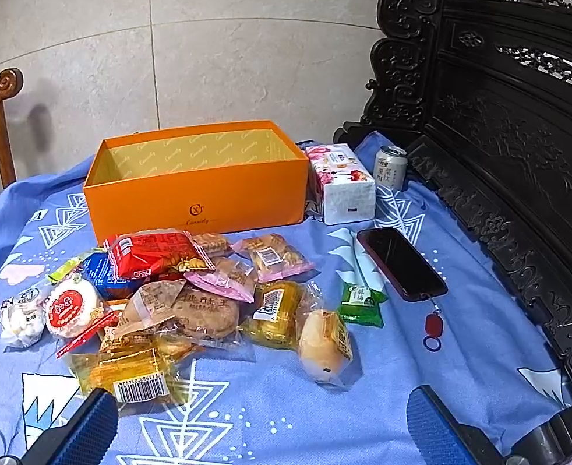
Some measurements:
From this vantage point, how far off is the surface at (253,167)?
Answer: 51.1 cm
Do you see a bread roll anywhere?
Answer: yes
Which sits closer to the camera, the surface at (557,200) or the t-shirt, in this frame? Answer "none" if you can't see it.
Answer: none
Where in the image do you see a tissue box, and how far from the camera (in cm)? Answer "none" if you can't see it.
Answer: (341,182), 55.9 cm
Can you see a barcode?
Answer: yes
